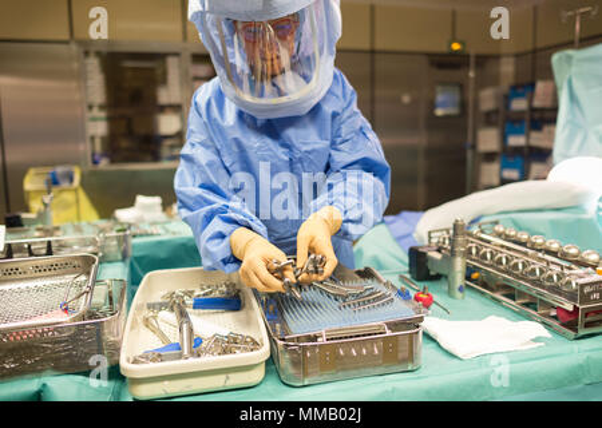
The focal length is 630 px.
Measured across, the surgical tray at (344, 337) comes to 11.2 inches.
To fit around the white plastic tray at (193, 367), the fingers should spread 10.5 inches.
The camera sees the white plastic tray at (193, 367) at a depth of 44.2 inches.
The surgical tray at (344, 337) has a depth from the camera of 46.7 inches.
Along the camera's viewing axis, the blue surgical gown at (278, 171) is 60.9 inches out.
